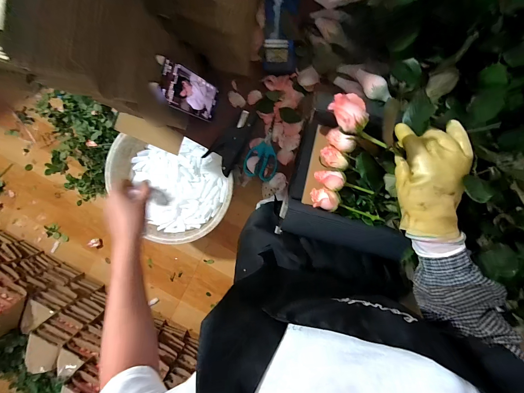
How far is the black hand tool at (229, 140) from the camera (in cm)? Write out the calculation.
Edges: (254, 112), (226, 177)
True span across the view: about 16.0 cm
Span in pixels = sqrt((254 - 226)^2 + (177 - 112)^2) = 71 px
Focal length: about 250 px
Depth = focal length * true span / span in pixels = 250 * 16.0 / 71 = 56.3 cm
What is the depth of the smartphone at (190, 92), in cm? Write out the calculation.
Edges: (158, 62), (218, 91)
True span across the view: about 13.2 cm
Span in pixels = sqrt((218 - 158)^2 + (91 - 62)^2) = 67 px
Depth = focal length * true span / span in pixels = 250 * 13.2 / 67 = 49.3 cm
